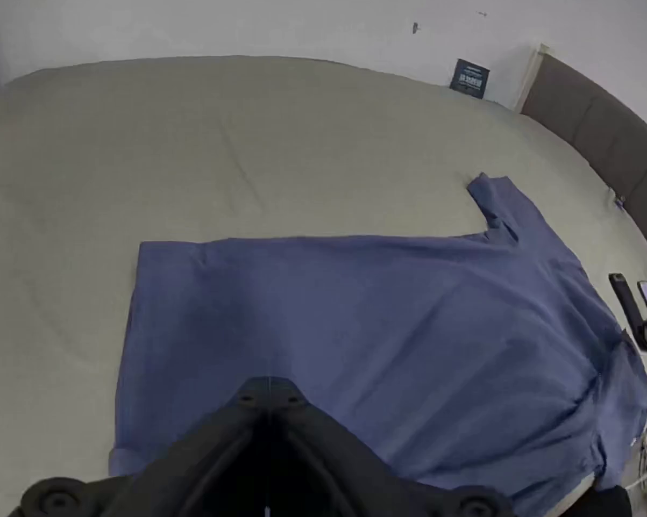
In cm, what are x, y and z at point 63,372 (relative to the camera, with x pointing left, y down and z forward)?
(20.1, 9.4, 16.9)

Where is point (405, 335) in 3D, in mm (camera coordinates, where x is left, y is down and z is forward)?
(-77, 70, 272)

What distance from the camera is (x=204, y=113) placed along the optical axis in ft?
1.509

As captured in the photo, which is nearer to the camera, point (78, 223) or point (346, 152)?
point (78, 223)

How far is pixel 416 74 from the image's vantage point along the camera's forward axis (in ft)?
3.305

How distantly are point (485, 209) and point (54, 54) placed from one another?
53.03 inches

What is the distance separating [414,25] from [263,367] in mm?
1177

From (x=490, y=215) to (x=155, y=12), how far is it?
1.069 metres

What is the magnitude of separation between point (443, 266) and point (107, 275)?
35.0 centimetres

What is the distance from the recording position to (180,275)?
25.1cm

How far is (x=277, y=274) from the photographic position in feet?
0.903

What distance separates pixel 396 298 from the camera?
0.963ft

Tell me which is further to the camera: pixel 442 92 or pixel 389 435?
pixel 442 92

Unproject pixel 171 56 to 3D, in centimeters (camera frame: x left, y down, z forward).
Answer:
(47.7, -67.9, 77.7)

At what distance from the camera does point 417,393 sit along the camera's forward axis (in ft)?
0.787

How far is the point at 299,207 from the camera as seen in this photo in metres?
0.344

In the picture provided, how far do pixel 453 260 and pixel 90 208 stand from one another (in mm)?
429

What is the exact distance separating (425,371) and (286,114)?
1.525 ft

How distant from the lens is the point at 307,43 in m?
0.857

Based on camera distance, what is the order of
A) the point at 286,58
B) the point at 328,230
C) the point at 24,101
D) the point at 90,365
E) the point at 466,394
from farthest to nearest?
the point at 286,58, the point at 24,101, the point at 328,230, the point at 466,394, the point at 90,365

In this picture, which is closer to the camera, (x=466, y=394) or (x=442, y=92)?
(x=466, y=394)

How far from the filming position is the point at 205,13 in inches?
27.74

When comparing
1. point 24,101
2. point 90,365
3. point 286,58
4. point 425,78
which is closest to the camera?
point 90,365
